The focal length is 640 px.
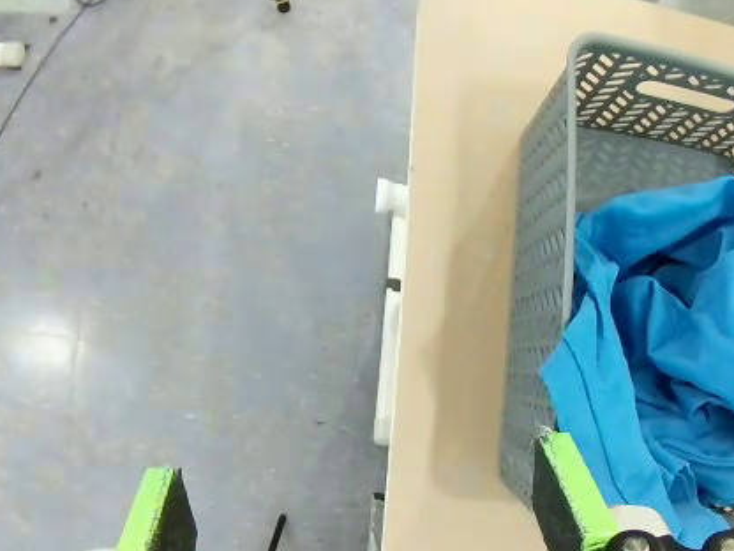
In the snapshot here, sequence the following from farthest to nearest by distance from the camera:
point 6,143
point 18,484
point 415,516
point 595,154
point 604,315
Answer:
point 6,143, point 18,484, point 595,154, point 415,516, point 604,315

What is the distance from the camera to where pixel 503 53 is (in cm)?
48.3

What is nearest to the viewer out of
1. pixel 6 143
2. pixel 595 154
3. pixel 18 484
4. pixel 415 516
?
pixel 415 516

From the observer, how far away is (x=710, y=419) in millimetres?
356

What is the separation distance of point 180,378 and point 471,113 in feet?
3.291

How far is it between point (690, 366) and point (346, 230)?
1.049 m

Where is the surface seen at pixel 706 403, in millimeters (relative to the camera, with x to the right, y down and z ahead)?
(213, 80, 356)

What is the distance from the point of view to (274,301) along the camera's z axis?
1323mm

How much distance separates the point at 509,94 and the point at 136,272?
40.97 inches

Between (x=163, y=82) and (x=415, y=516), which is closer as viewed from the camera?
(x=415, y=516)

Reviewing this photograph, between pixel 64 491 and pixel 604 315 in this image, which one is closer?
pixel 604 315

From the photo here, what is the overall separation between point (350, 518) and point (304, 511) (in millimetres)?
97

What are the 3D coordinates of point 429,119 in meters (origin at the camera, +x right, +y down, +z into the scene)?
(0.047, -0.118, 0.471)

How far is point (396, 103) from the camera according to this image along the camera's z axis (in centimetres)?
139.2

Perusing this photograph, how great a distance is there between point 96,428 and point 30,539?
325 millimetres

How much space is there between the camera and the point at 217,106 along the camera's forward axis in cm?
136.8

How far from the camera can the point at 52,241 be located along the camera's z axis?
4.296 feet

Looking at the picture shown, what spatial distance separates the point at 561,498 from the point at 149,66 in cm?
146.8

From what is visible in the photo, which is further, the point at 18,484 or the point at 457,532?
the point at 18,484

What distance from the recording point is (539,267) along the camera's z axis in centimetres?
39.0

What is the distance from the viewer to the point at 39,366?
127.4 cm

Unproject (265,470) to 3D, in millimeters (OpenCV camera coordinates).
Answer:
(-212, 406, 1279)

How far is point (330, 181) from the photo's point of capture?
136.2 cm
